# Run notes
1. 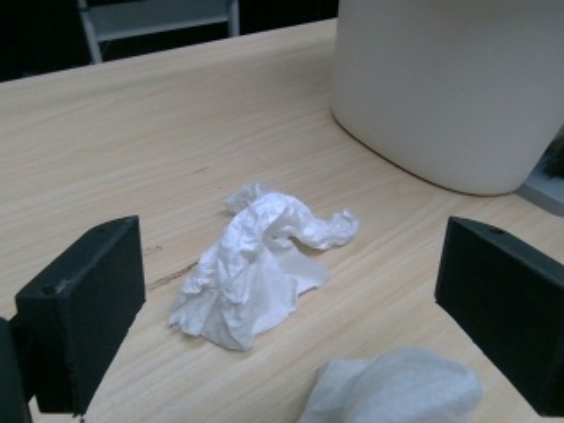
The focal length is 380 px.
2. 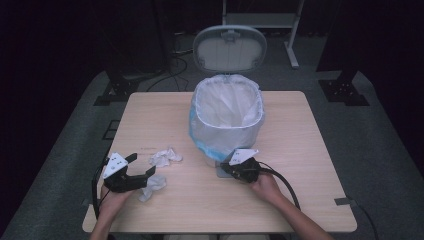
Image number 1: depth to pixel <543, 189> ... 26.0cm
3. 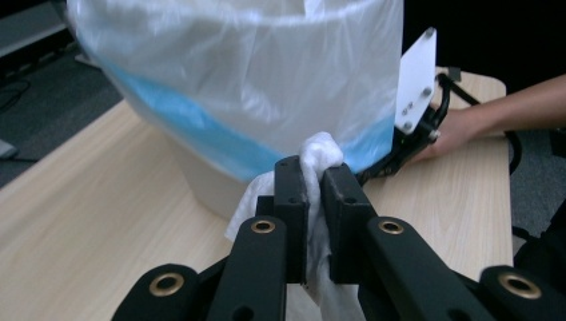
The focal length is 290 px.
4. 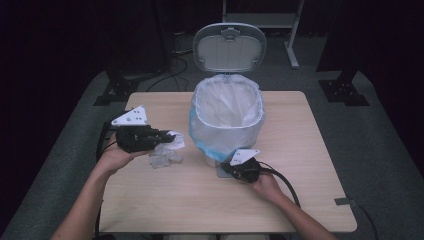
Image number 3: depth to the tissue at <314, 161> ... 10.9cm
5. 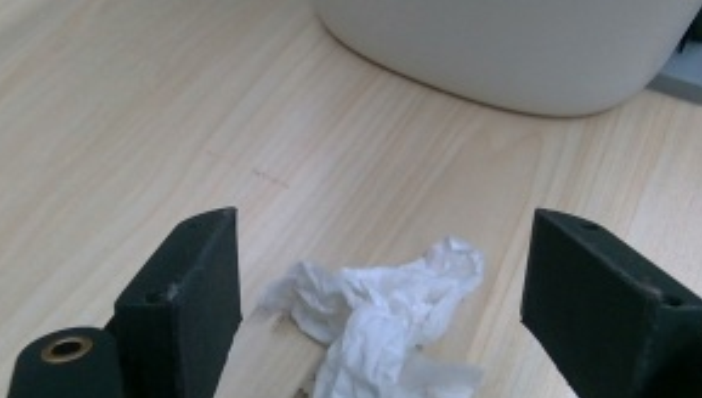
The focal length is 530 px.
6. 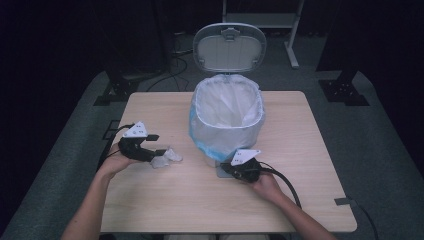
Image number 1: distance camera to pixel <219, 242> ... 18.0cm
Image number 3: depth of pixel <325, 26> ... 14.2cm
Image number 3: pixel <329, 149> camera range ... 11.0cm
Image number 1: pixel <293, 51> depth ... 47.3cm
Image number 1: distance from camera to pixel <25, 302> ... 6.0cm
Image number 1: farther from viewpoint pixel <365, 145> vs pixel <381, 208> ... pixel <365, 145>
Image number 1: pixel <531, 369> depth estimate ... 7.5cm
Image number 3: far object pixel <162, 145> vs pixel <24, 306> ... pixel <162, 145>
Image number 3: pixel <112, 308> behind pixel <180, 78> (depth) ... 11.3cm
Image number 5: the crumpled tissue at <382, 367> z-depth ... 13.4cm
